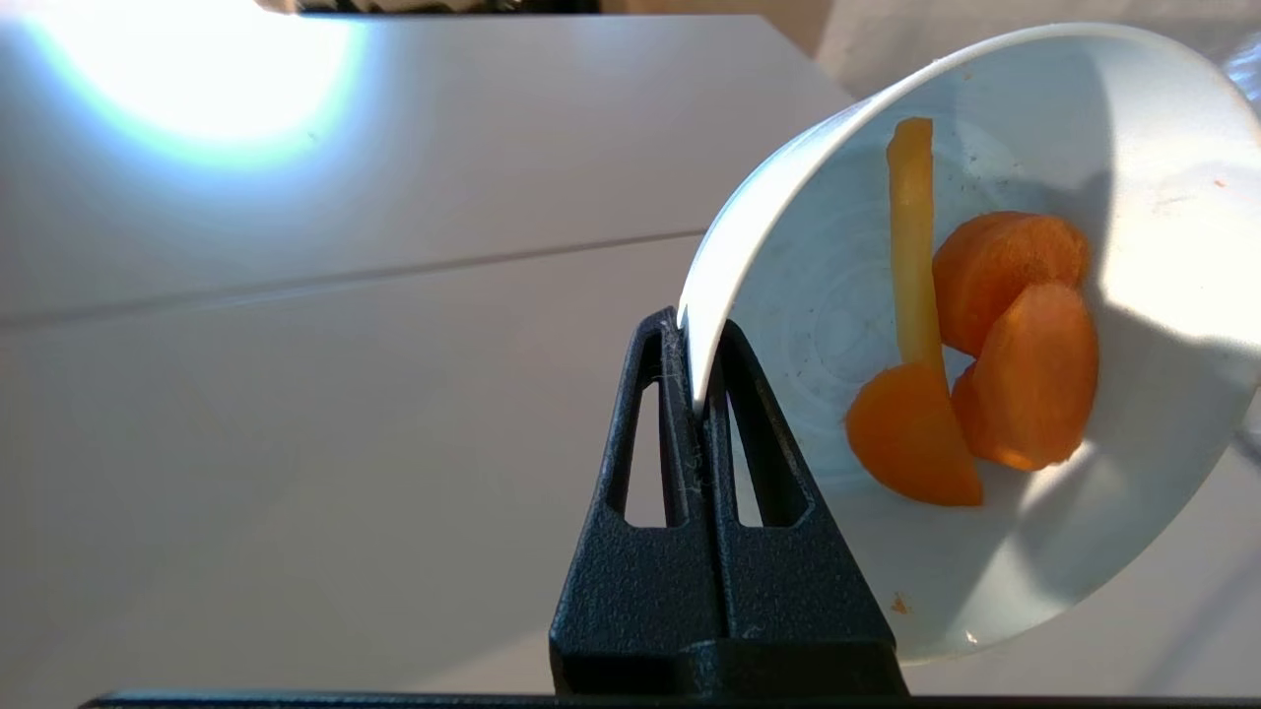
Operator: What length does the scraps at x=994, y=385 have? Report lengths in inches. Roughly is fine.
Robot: It's about 2 inches long.
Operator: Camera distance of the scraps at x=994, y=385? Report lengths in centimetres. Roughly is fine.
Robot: I'd say 17 centimetres.
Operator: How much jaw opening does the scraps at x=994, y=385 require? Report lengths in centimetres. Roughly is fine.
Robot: 3 centimetres or so.
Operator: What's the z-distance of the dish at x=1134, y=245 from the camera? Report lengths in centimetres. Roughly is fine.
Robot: Depth: 16 centimetres.
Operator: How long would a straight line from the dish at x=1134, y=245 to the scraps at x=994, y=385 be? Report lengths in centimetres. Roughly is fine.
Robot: They're about 5 centimetres apart.
